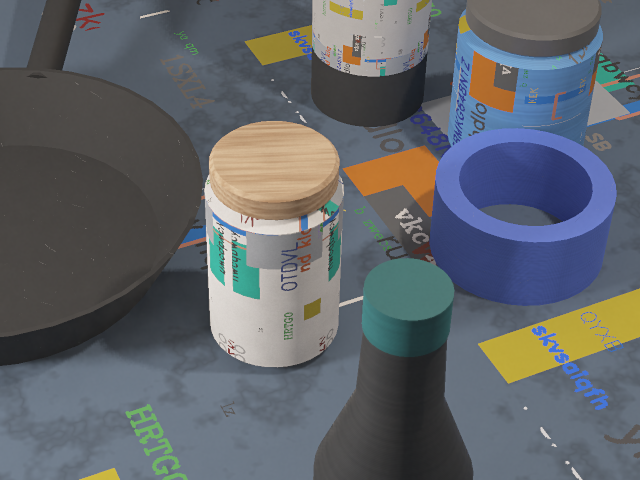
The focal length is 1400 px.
**Question:** Would you say the jar at (525,67) lies more than 400mm from where the camera is? Reply YES or NO.
**Answer:** YES

**Question:** What distance separates pixel (497,163) from the camera in mm? Roughly is fine. Reply in plain English.
**Answer:** The estimated depth of pixel (497,163) from the camera is 836mm.

**Question:** Estimate the distance from the camera to pixel (569,380). Give it in mm. Roughly is fine. Reply in plain English.
**Answer:** The z-distance from the camera to pixel (569,380) is 750mm.

**Question:** How much distance lies between the jar at (525,67) and pixel (483,22), point to point in mm? Roughly is fine. Reply in plain English.
**Answer:** The distance of the jar at (525,67) from pixel (483,22) is about 36mm.

**Question:** Estimate the distance from the camera to pixel (573,73). Give it in mm. Roughly is fine. Reply in plain English.
**Answer:** The distance between the lens and pixel (573,73) is 822mm.

**Question:** Can you tell how far pixel (540,228) is from the camera in mm? Roughly is fine. Reply in plain English.
**Answer:** The distance between the lens and pixel (540,228) is 769mm.

**Question:** Is the separation between pixel (483,22) and the camera under 600mm? Reply YES or NO.
**Answer:** NO

